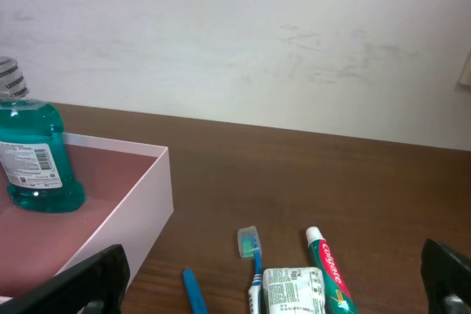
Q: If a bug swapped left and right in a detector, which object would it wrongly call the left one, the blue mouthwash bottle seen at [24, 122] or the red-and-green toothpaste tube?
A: The red-and-green toothpaste tube
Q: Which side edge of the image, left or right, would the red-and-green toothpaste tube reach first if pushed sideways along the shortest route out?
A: Right
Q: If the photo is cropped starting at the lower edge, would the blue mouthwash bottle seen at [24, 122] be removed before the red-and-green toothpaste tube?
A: No
